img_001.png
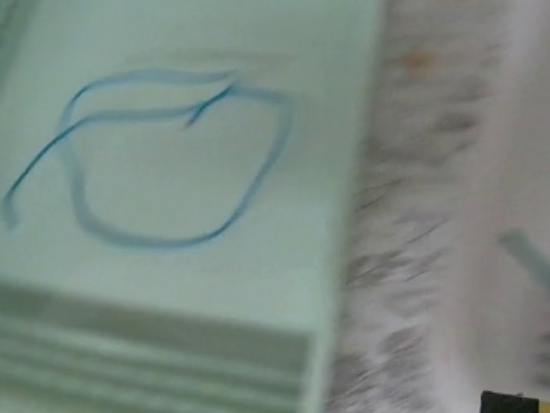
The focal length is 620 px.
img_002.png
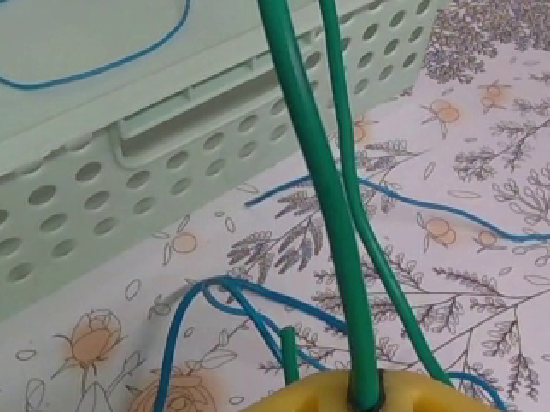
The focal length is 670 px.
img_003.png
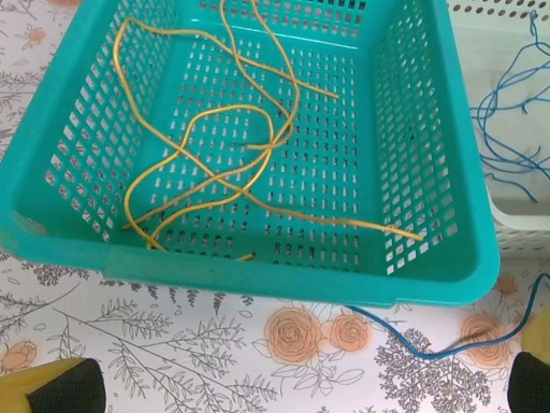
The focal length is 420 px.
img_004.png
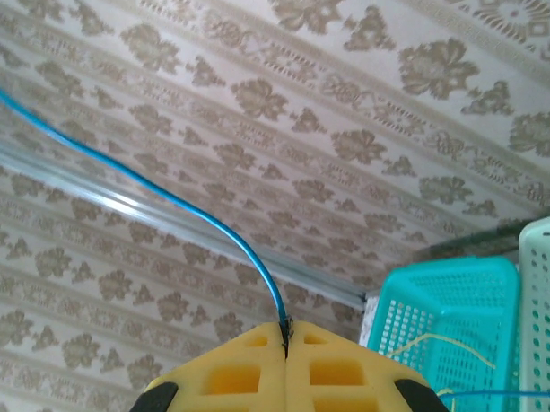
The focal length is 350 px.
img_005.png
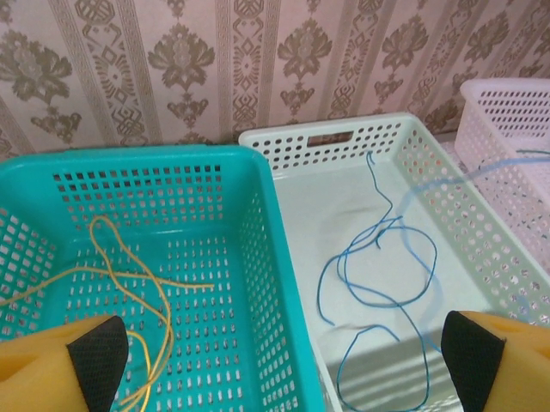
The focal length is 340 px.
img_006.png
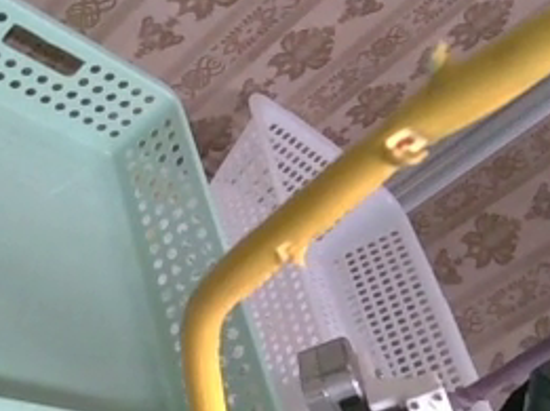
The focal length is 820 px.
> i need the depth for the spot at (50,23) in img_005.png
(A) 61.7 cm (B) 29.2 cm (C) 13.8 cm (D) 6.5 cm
B
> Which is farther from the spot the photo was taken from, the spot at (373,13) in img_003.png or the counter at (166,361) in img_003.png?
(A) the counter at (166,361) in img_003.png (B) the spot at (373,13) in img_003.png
B
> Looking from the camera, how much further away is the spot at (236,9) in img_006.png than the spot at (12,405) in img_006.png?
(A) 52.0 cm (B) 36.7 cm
B
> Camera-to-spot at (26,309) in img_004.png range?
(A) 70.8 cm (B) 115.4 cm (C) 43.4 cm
A
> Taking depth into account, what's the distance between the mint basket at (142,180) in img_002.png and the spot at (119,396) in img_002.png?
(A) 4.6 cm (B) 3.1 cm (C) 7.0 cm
C
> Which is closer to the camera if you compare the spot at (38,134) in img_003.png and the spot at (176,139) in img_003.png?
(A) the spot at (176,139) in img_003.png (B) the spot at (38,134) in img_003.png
B
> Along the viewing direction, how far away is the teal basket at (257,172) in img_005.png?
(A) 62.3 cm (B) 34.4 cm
B
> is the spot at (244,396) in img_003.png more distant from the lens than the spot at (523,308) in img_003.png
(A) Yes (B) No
B
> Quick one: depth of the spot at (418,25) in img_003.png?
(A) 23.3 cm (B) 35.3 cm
B
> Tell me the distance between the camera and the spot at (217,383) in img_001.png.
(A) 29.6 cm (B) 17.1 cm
A
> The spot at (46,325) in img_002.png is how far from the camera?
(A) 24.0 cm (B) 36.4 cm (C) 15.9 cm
A
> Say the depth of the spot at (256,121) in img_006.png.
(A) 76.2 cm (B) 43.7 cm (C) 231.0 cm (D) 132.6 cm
A
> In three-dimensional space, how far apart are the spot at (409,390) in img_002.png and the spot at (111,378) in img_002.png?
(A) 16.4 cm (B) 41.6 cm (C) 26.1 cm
A
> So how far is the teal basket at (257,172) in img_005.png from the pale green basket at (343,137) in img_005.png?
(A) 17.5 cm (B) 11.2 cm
A
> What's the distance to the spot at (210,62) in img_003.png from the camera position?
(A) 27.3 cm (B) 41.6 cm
B
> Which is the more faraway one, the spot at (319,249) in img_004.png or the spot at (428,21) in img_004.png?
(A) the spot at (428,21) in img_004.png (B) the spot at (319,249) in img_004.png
B
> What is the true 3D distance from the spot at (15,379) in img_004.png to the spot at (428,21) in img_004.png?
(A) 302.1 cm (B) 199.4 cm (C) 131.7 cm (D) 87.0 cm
D
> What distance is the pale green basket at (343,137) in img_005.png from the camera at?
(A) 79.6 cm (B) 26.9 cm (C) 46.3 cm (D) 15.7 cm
C
